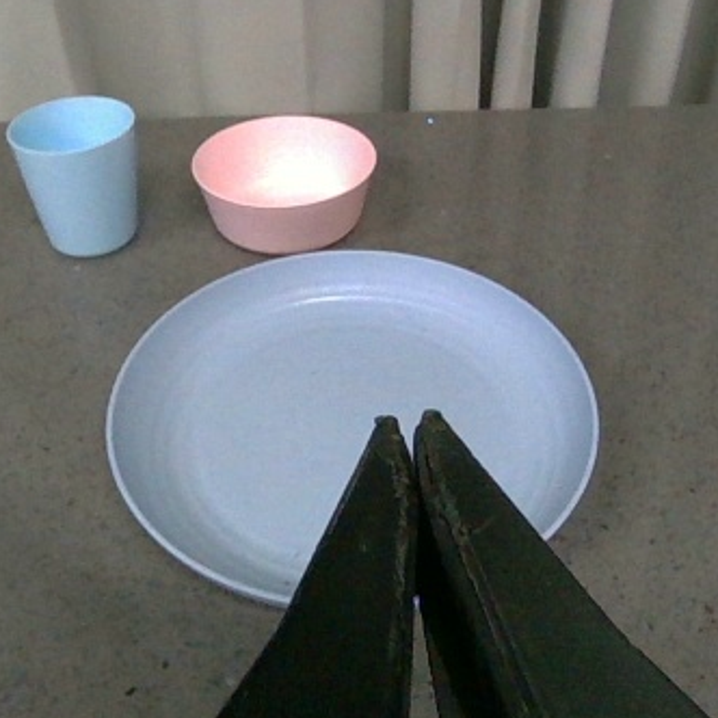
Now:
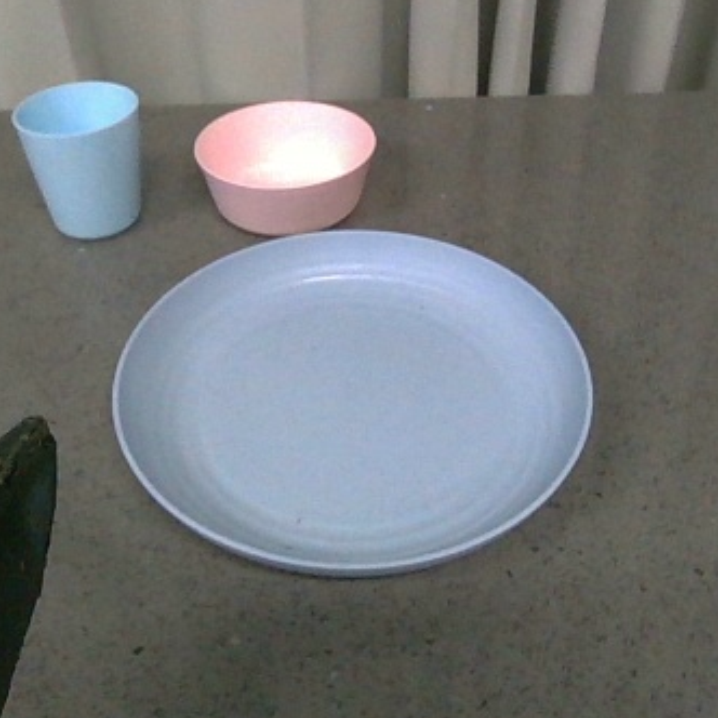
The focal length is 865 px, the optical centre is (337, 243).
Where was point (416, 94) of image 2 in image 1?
[417, 107]
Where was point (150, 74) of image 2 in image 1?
[148, 86]
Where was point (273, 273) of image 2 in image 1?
[272, 294]
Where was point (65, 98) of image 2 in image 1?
[60, 114]
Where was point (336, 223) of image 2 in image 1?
[335, 242]
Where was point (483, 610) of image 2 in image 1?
hidden
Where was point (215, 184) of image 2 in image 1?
[212, 201]
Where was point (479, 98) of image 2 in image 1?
[481, 111]
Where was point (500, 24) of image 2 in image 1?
[503, 37]
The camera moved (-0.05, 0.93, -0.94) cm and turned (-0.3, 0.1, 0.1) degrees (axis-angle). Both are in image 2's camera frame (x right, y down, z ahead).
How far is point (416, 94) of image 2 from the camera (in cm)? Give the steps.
Match in image 1: (417, 107)
Lens distortion: small
Corrected for the turn = (417, 107) rotated by (0.3, -0.1, -0.1) degrees = (415, 102)
Shift in y = 102 - 94 = 8 px, too small to triangulate
Estimated depth ~ 74.7 cm
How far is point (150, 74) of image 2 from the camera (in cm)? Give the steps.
Match in image 1: (148, 86)
Lens distortion: small
Corrected for the turn = (148, 86) rotated by (0.3, -0.1, -0.1) degrees = (146, 82)
Shift in y = 82 - 74 = 8 px, too small to triangulate
Estimated depth ~ 74.4 cm
